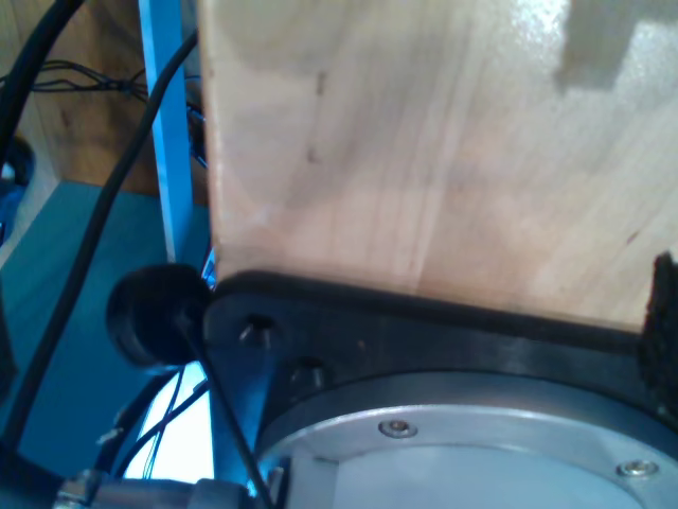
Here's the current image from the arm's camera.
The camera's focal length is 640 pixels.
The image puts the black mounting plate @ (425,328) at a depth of 13.3 cm.
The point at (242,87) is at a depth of 10.4 cm.
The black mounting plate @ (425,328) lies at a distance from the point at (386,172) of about 3.7 cm.
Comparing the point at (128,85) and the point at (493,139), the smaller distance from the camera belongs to the point at (493,139).
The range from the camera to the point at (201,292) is 15.1 cm.
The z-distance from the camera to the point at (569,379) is 13.7 cm.
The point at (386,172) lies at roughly 11.3 cm from the camera.
